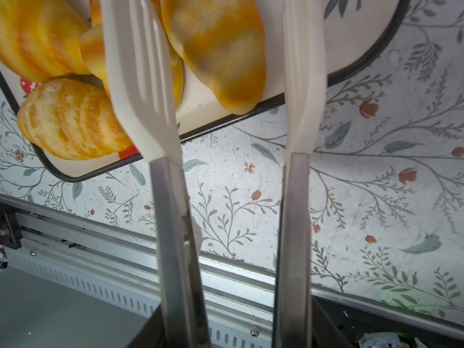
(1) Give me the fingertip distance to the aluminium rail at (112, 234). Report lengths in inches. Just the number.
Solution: 9.0
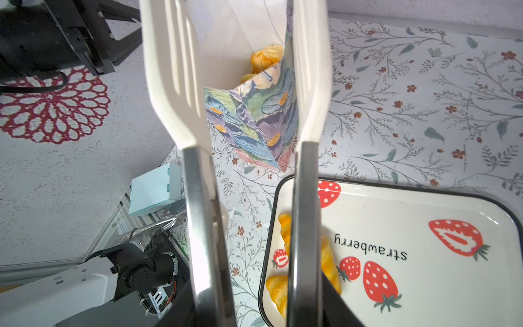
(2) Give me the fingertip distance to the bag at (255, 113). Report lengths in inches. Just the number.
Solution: 6.5
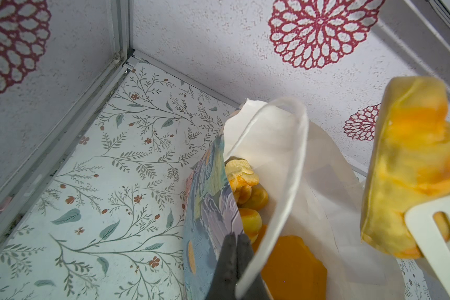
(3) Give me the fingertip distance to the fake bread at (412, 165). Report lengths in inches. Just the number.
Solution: 4.4
